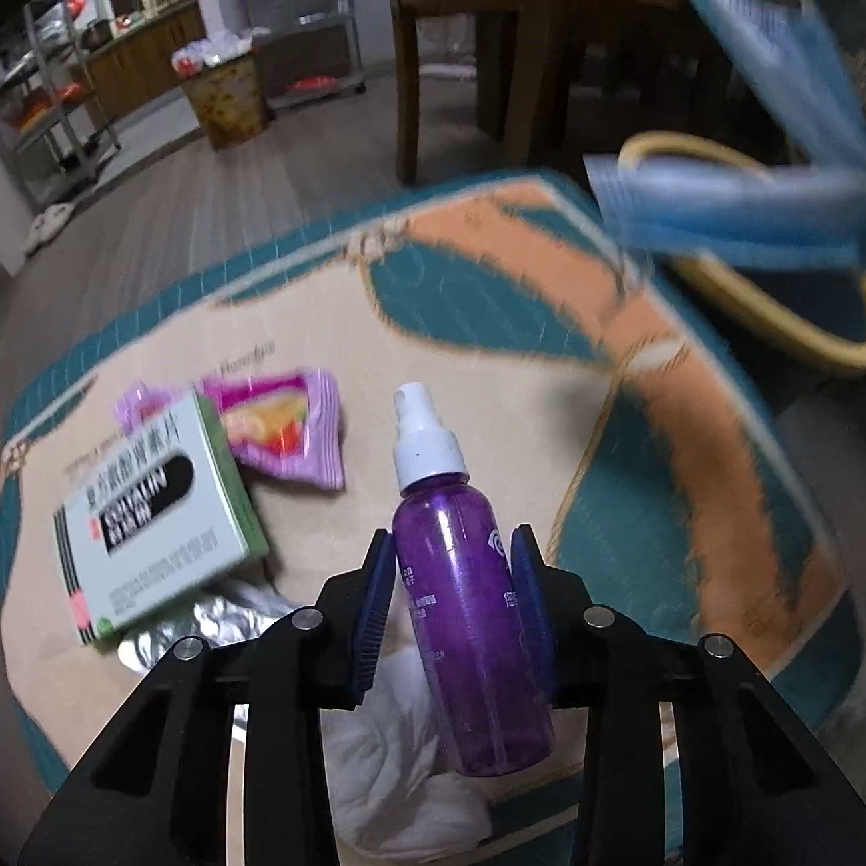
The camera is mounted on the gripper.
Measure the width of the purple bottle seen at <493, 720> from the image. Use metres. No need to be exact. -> 0.03 metres.
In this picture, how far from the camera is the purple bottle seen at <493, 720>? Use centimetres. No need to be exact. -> 9 centimetres.
